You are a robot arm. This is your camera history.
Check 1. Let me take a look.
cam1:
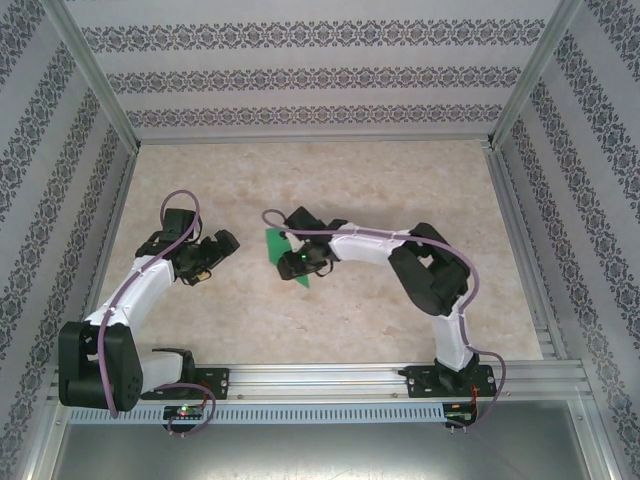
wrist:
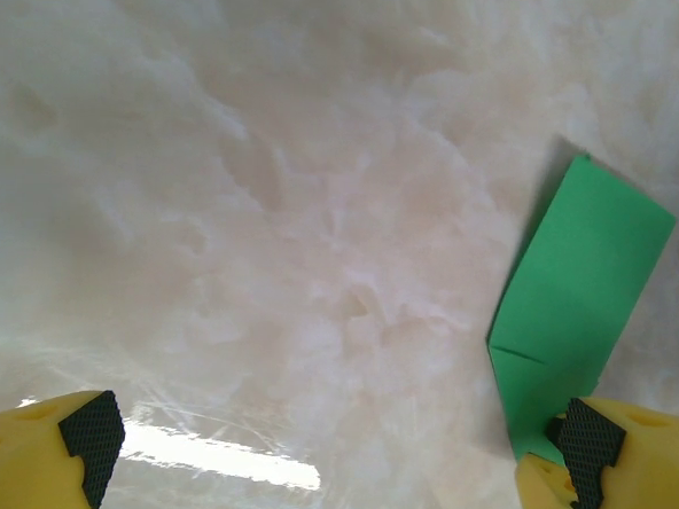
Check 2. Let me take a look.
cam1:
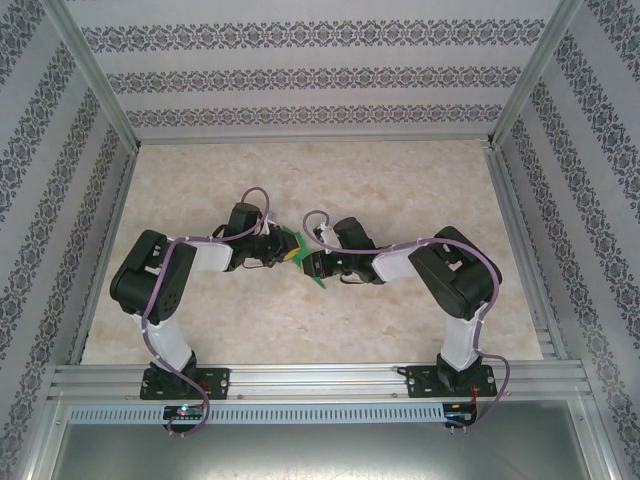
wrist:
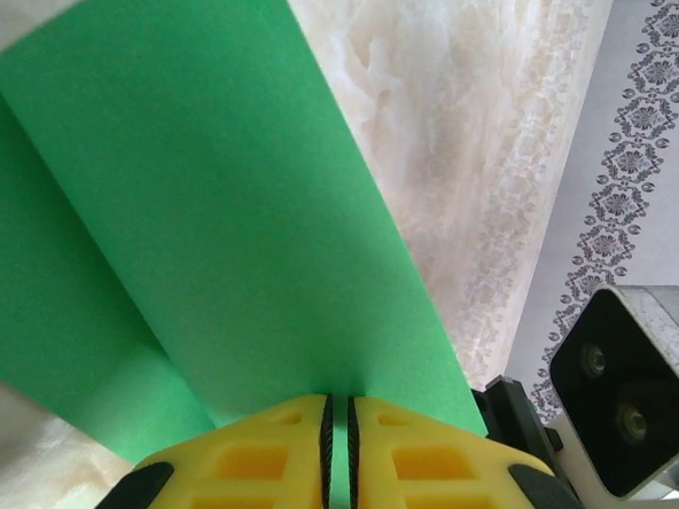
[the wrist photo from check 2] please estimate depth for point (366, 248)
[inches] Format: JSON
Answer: {"result_in": 3.2}
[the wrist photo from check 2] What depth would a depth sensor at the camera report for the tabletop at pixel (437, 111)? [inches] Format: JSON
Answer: {"result_in": 7.5}
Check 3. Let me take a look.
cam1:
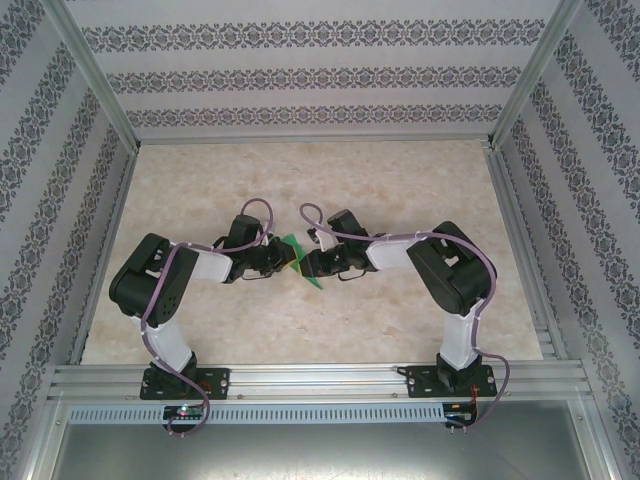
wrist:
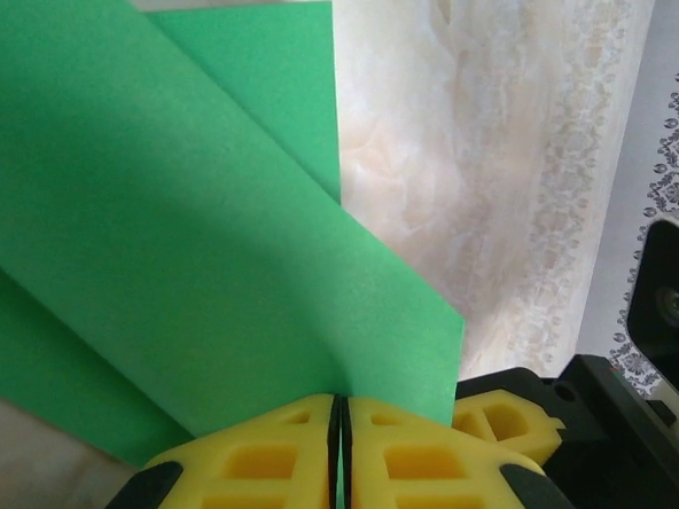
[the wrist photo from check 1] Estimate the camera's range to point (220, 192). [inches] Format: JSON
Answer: {"result_in": 5.8}
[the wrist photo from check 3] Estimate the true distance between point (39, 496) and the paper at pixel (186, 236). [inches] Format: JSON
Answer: {"result_in": 1.6}
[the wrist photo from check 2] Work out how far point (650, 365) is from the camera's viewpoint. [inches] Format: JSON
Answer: {"result_in": 4.1}
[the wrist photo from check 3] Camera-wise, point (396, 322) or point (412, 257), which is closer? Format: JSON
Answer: {"result": "point (396, 322)"}
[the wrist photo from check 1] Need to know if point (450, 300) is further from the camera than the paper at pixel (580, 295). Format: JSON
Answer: {"result": false}
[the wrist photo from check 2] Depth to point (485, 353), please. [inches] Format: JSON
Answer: {"result_in": 17.8}
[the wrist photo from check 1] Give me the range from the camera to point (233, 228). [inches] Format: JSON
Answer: {"result_in": 5.9}
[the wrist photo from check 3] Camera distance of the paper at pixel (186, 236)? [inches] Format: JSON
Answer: {"result_in": 2.7}
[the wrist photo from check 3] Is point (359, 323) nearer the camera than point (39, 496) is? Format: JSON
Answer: {"result": false}
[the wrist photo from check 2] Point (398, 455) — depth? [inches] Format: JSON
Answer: {"result_in": 2.7}
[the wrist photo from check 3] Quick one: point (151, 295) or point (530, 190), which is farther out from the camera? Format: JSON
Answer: {"result": "point (530, 190)"}
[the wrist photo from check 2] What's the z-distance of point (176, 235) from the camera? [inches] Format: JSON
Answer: {"result_in": 3.0}
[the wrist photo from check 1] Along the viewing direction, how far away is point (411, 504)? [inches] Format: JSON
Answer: {"result_in": 8.3}
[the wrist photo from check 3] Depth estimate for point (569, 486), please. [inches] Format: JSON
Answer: {"result_in": 5.3}
